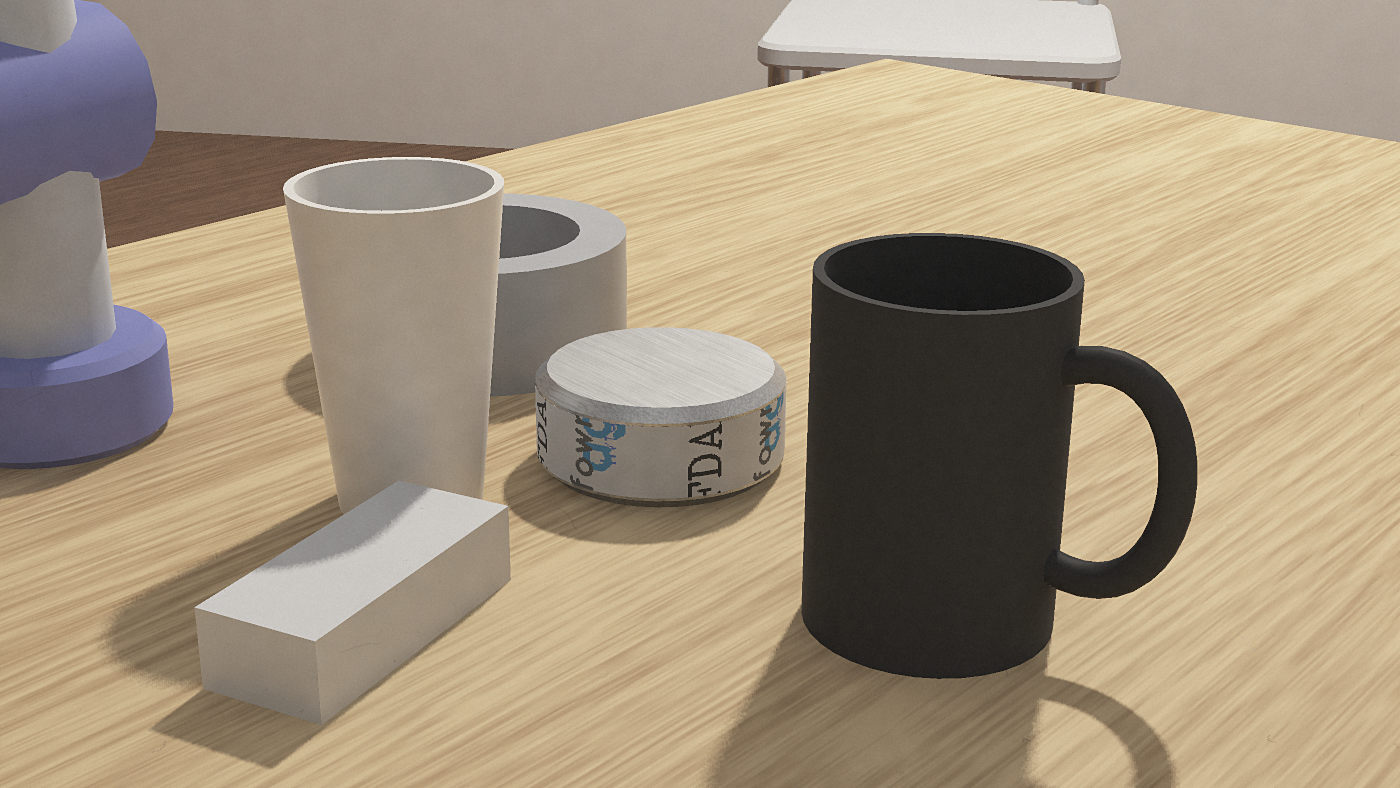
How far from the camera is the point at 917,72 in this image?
4.108 ft

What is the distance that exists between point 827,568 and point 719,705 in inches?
1.96

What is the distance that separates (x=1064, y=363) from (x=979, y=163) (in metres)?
0.56

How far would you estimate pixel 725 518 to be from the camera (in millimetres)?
584

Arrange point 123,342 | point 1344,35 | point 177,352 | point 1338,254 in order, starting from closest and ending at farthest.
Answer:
point 123,342 < point 177,352 < point 1338,254 < point 1344,35

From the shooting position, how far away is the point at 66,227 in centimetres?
60.6

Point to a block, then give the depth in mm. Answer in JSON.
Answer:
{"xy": [352, 600], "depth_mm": 478}

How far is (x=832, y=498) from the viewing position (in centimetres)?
48.9

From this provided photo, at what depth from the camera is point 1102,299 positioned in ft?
2.61

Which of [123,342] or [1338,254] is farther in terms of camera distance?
[1338,254]

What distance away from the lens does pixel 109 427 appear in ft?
2.03

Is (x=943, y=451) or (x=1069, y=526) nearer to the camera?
(x=943, y=451)

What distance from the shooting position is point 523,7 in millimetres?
3505

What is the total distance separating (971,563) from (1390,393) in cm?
29.0

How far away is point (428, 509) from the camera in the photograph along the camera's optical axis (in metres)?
0.53

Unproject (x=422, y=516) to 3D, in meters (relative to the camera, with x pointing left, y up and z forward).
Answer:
(0.080, -0.035, 0.526)

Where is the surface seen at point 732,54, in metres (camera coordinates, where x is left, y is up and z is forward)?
(-0.062, 0.648, 3.469)

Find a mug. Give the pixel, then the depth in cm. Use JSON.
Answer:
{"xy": [960, 453], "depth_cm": 46.7}

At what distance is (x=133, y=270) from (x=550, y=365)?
29.6 cm
